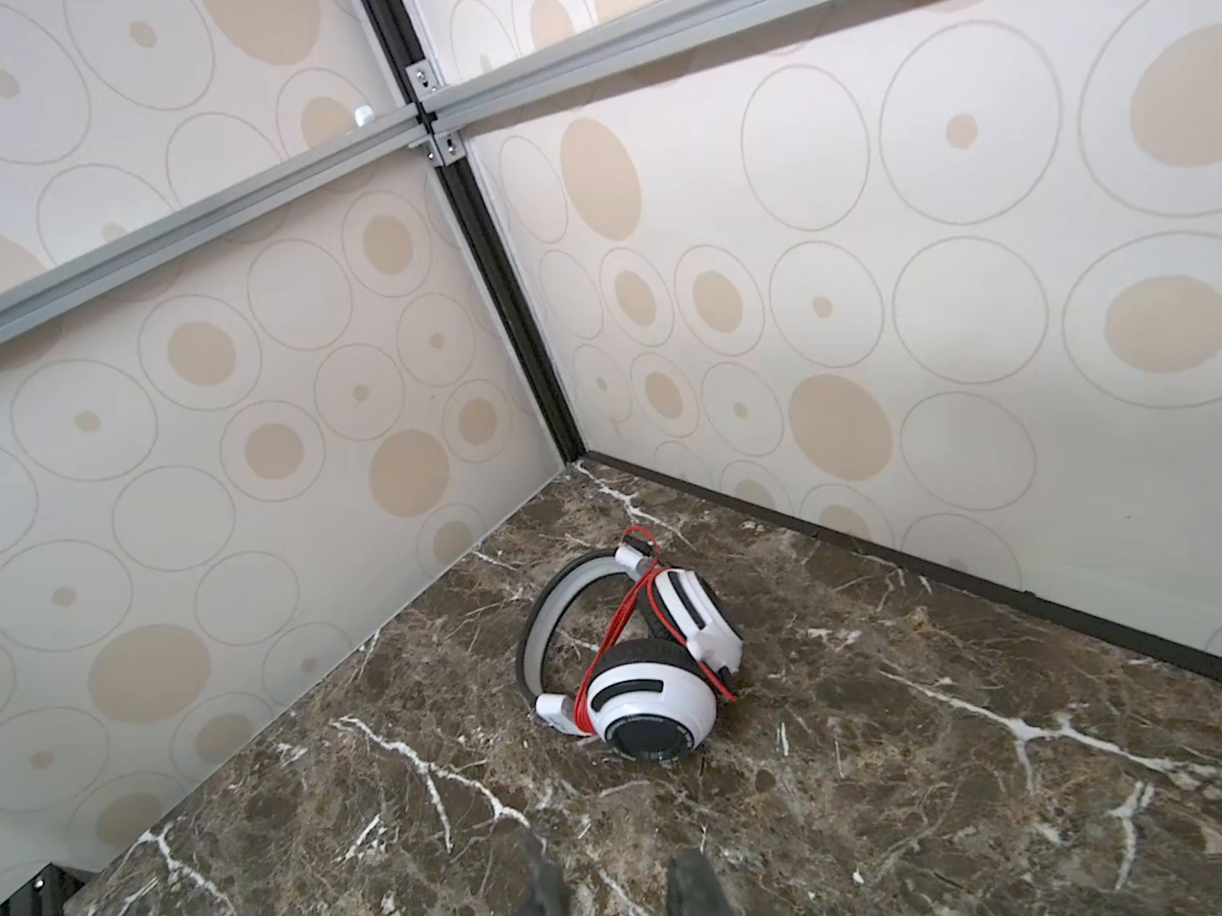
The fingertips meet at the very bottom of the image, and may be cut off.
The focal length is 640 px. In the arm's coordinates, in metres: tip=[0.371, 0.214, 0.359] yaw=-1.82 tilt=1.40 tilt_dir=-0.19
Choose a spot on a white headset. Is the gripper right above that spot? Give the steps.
White headset: pixel (638, 673)
Spot straight below the gripper: below the image
Offset right in the image ≈ -0.063 m
Offset up in the image ≈ 0.260 m
Image right, in the arm's axes = (cos(yaw), sin(yaw)) = (cos(-1.82), sin(-1.82)) = (-0.247, -0.969)
Image up, in the arm's axes = (-sin(yaw), cos(yaw)) = (0.969, -0.247)
Move = offset right × image right + offset up × image up = -0.063 × (-0.247, -0.969) + 0.260 × (0.969, -0.247) = (0.268, -0.003) m
New position = tip + move = (0.371, 0.214) + (0.268, -0.003) = (0.639, 0.211) m
Length of the move = √(0.268² + (-0.003)²) = 0.268 m
Lined up (within 0.02 m)? 0.268 ≥ 0.02, so no
